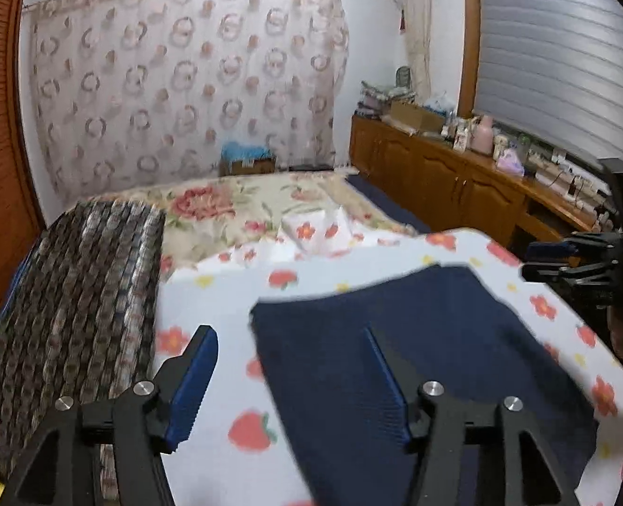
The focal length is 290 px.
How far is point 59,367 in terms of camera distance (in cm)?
12.1

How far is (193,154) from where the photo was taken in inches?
67.89

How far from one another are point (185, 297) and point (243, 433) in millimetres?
155

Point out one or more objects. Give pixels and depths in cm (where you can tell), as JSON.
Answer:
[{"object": "navy cloth", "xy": [414, 359]}, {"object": "grey roller blind", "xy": [569, 35]}, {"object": "white sheet", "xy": [221, 462], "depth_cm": 14.8}, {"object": "cream quilt", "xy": [221, 209], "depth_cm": 103.7}, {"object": "wooden sideboard", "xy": [446, 185], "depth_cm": 142.4}]

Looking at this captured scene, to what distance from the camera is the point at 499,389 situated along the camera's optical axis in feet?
0.67

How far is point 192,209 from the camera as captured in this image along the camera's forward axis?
1.01 metres

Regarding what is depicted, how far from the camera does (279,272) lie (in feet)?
1.07

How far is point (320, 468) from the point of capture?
15.1 cm

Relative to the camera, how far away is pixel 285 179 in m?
1.34

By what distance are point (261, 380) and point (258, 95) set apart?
6.204 feet

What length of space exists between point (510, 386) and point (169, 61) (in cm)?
200.1

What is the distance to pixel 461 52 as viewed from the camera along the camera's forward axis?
4.610 feet

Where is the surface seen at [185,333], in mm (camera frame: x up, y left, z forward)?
(-72, 112, 237)

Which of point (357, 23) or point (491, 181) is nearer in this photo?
point (491, 181)

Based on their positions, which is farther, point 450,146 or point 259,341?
point 450,146

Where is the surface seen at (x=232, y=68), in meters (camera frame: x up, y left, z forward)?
(1.176, 0.473, 1.530)

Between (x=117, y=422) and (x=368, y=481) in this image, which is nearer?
(x=117, y=422)

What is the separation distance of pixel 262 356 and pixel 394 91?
2031 mm
